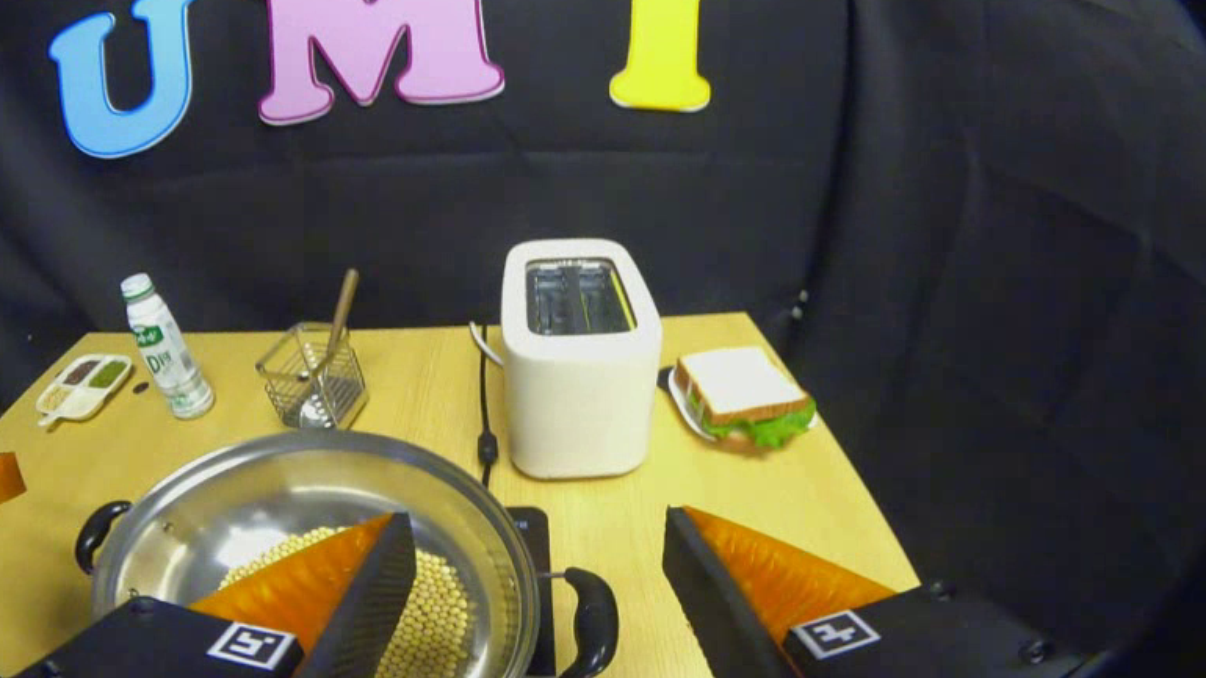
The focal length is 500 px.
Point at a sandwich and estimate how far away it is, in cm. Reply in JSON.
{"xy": [741, 392], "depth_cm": 43.5}
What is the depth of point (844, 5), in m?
0.61
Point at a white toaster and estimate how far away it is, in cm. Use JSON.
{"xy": [578, 360], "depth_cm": 34.9}
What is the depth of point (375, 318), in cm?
82.1
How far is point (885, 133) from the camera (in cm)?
65.3
